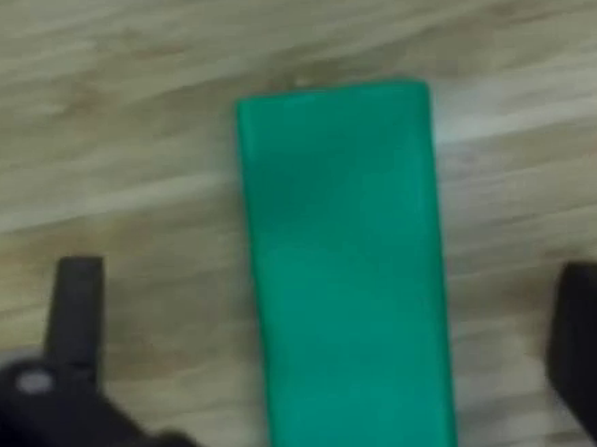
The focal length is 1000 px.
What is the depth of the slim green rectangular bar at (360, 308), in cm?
14.7
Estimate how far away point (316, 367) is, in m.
0.151
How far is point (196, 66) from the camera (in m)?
0.165
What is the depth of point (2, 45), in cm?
16.6
